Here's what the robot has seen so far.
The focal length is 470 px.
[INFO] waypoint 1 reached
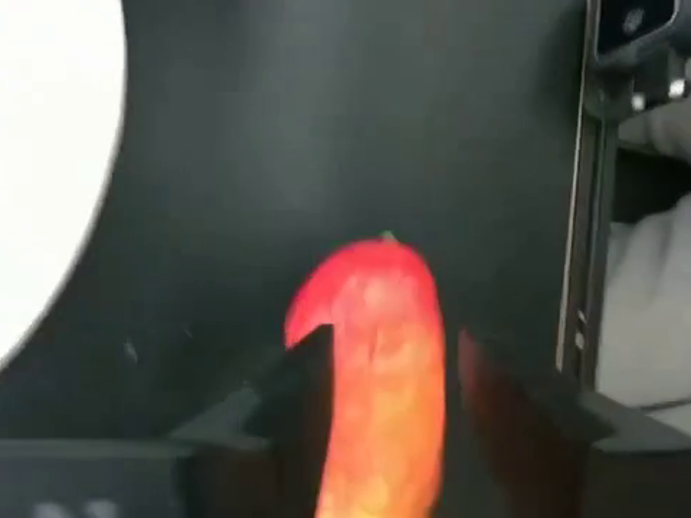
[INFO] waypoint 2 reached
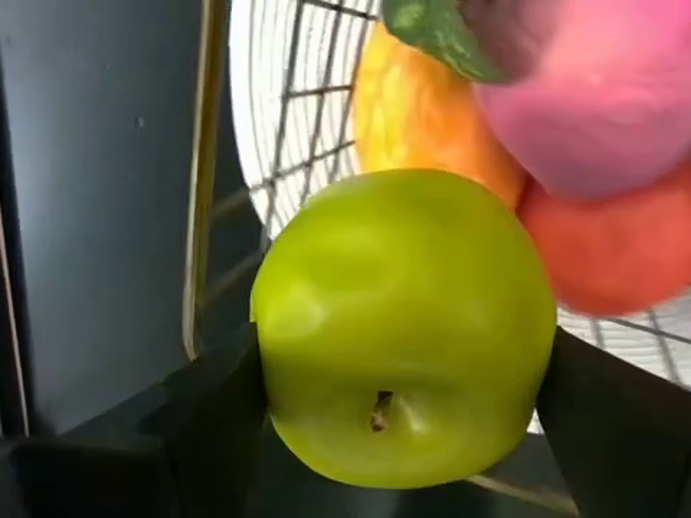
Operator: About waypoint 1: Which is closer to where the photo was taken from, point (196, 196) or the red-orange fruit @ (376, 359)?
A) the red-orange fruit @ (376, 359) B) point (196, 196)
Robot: A)
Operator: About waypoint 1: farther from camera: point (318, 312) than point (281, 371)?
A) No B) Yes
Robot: B)
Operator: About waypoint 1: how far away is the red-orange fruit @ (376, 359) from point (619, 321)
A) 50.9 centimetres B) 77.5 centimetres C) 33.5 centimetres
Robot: C)
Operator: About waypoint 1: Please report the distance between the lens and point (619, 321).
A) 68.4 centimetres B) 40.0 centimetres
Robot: B)
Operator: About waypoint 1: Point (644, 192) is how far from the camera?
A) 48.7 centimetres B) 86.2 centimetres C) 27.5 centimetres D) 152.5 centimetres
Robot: A)
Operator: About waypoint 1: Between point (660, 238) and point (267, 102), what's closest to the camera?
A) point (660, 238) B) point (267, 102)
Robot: B)
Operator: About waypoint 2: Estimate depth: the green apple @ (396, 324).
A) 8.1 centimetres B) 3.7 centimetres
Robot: A)
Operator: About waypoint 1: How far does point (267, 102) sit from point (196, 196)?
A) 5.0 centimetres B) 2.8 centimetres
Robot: A)
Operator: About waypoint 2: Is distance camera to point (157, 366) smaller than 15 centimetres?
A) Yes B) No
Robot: B)
